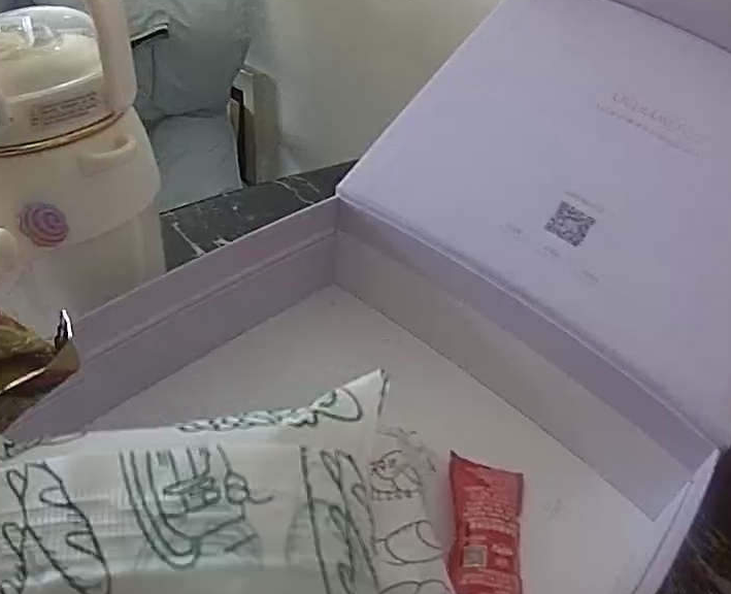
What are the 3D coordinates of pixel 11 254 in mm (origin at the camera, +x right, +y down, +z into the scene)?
(-129, -21, 210)

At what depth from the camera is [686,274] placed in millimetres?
268

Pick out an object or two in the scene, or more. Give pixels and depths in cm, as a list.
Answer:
- box [576, 390]: 27.8 cm

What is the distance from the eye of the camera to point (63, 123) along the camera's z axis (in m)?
0.22

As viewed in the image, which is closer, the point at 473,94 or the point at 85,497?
the point at 85,497

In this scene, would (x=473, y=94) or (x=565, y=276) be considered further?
(x=473, y=94)

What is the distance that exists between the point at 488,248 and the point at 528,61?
0.13 meters

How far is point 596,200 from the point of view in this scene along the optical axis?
0.968 ft

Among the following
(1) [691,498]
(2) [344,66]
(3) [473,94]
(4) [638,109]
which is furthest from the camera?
(2) [344,66]

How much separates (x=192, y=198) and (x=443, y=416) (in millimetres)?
661

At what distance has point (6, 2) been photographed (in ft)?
2.20

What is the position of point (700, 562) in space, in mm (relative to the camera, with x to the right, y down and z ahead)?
(171, 110, 258)

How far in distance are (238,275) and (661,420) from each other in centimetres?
20.4

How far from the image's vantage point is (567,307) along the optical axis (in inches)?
10.79

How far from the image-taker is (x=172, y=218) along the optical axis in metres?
0.41

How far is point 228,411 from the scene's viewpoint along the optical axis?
0.912ft

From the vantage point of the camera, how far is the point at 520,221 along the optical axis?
299 millimetres

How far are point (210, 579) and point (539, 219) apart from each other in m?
0.26
